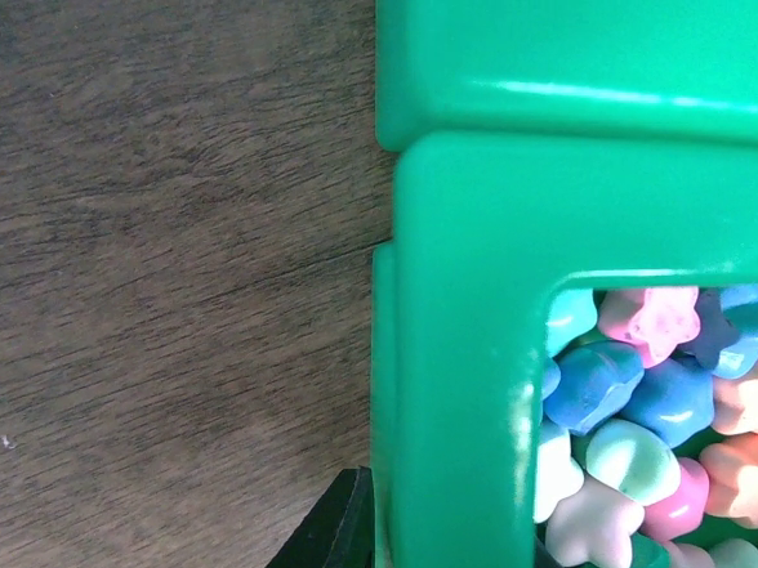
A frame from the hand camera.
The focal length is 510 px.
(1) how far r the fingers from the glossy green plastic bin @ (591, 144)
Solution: 7.0 centimetres away.
